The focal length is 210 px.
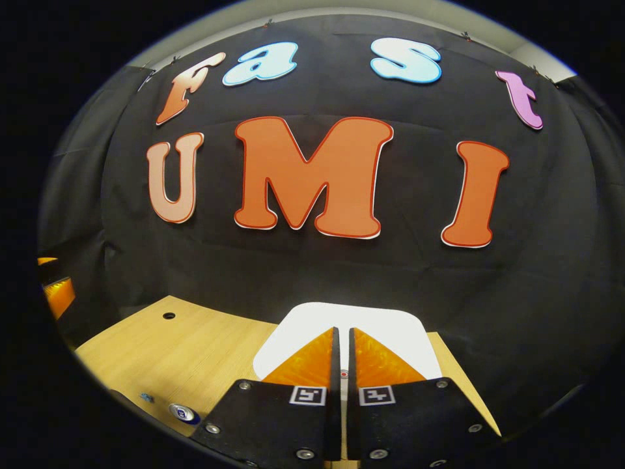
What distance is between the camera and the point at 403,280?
1.535ft

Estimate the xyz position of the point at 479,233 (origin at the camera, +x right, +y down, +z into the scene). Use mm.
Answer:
(395, -6, 379)

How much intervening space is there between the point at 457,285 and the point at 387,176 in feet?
1.209

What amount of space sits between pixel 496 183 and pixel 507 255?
22.8 centimetres

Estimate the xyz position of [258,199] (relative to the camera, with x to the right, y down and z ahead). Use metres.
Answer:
(-0.132, -0.095, 0.483)

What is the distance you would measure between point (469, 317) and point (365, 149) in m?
0.612

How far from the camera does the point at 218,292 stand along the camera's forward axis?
0.616 m

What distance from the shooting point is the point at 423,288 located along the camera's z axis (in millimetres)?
460

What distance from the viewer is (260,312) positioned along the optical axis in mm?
600

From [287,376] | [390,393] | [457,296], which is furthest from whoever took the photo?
[457,296]

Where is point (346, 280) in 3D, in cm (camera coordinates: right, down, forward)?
(8.4, 13.1, 50.3)

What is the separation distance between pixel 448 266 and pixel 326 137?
0.448 m

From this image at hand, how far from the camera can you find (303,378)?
77 mm

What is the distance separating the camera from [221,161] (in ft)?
1.538

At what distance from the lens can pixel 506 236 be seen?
358 millimetres

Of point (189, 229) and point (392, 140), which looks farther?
point (189, 229)

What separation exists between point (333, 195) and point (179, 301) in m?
0.747

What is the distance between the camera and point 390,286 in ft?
1.576

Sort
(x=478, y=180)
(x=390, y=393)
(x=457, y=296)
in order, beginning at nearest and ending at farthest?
(x=390, y=393) → (x=478, y=180) → (x=457, y=296)

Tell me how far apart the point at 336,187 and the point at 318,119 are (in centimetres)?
18.5

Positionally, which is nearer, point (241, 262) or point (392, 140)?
point (392, 140)

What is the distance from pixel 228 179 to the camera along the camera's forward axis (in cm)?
48.1

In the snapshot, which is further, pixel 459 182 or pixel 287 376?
pixel 459 182
